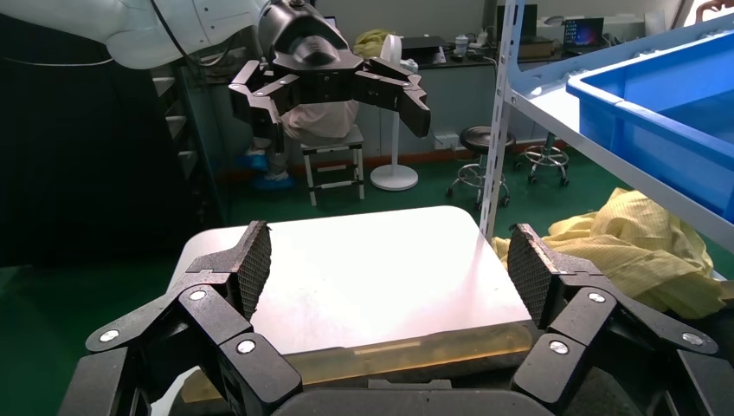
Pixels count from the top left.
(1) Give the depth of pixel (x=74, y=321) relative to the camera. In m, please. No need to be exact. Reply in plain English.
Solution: Around 1.8 metres.
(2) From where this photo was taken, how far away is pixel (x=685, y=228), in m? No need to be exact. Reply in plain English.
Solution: Close to 0.7 metres.
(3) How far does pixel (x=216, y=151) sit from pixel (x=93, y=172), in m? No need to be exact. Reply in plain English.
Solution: I get 0.7 metres.
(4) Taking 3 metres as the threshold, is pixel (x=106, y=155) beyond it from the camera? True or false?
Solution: False
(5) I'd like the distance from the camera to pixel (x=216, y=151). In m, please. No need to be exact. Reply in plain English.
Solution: It's 2.4 metres away.
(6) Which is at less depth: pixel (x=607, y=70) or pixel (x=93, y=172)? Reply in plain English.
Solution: Pixel (x=607, y=70) is closer.
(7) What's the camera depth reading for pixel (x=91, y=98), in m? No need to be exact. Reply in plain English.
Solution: 1.7 metres or so.
